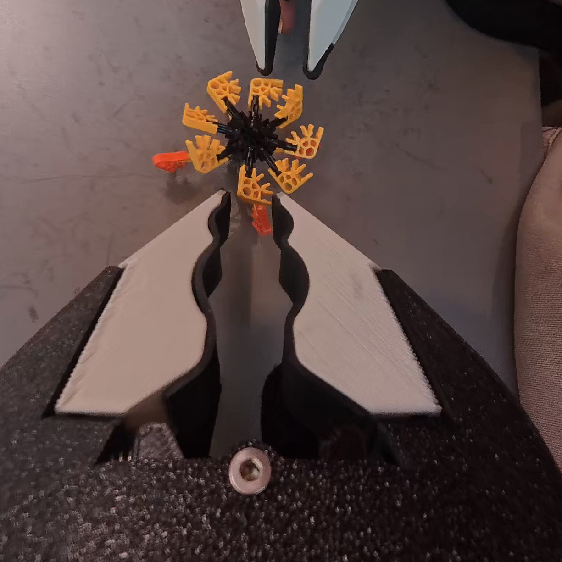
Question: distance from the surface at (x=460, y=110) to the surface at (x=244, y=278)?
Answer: 19.4 cm

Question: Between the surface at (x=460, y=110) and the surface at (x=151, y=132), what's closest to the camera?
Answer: The surface at (x=151, y=132)

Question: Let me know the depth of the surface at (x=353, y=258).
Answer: 10.2 cm

